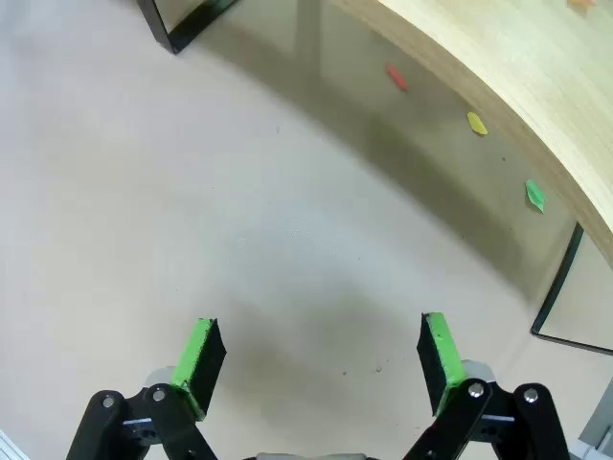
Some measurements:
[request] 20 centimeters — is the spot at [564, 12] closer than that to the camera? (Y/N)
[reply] Y
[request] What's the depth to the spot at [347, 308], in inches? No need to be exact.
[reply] It's 9 inches away.
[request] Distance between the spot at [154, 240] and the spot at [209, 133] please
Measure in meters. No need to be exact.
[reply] The distance is about 0.09 meters.
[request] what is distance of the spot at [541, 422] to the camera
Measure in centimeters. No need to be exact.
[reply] It's about 7 centimeters away.
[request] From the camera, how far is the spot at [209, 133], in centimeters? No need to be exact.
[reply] Around 24 centimeters.
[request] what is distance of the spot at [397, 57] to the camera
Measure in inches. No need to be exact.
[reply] That's 10 inches.
